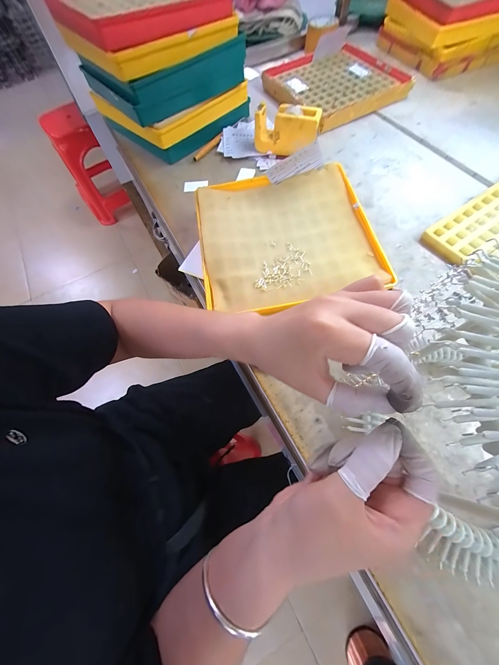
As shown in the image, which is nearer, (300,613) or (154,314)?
(154,314)

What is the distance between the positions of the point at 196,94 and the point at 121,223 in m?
1.316

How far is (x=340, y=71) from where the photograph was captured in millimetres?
641

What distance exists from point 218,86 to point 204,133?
8.6 cm

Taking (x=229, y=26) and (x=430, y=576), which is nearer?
(x=430, y=576)

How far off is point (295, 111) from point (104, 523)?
0.700m

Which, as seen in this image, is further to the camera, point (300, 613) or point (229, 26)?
point (300, 613)

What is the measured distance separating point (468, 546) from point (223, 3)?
0.892 m

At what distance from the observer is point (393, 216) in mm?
451

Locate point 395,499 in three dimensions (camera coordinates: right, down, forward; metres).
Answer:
(0.089, 0.102, 0.145)

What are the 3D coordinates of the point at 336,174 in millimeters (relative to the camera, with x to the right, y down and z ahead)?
(156, -284, 427)

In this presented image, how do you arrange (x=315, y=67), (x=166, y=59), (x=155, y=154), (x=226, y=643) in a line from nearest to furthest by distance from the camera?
(x=226, y=643), (x=166, y=59), (x=155, y=154), (x=315, y=67)

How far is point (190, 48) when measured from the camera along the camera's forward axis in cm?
43.8

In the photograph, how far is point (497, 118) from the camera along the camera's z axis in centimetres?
55.6

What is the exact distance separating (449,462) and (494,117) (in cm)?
78.9

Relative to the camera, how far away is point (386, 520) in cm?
13.7

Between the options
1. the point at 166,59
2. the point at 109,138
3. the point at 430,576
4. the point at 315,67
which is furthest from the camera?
the point at 109,138

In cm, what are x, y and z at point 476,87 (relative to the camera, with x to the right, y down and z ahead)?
(59.5, -64.2, 62.0)

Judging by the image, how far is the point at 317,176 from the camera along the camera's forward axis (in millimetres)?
434

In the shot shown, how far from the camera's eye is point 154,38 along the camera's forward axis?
41.5 centimetres

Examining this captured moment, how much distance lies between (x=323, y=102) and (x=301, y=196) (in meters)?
0.372

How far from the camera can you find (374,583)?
0.238 meters

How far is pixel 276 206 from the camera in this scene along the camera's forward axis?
42.7 cm
